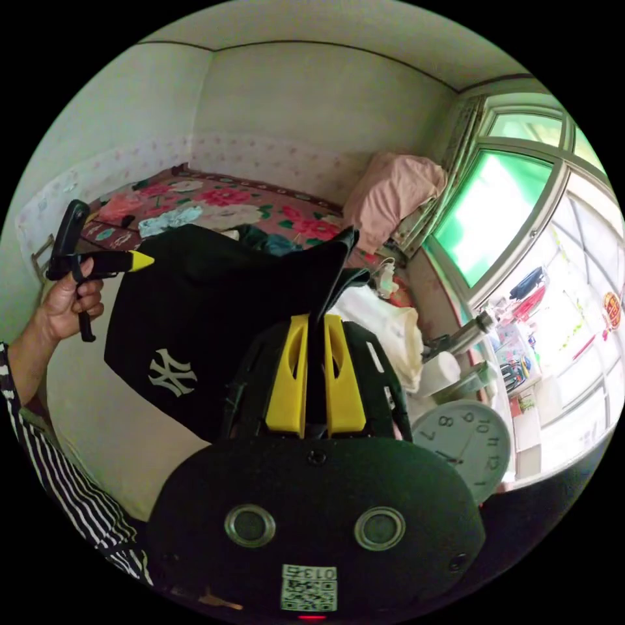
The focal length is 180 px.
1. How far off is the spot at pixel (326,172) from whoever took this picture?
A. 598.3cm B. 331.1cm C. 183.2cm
C
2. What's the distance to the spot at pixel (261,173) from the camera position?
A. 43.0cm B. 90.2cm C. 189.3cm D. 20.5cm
C
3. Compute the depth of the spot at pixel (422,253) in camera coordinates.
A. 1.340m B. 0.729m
A
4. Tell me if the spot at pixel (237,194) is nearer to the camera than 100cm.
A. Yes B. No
B
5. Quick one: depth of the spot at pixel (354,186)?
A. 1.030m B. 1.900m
B
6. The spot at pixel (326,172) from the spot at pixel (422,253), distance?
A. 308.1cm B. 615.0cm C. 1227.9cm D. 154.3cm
D
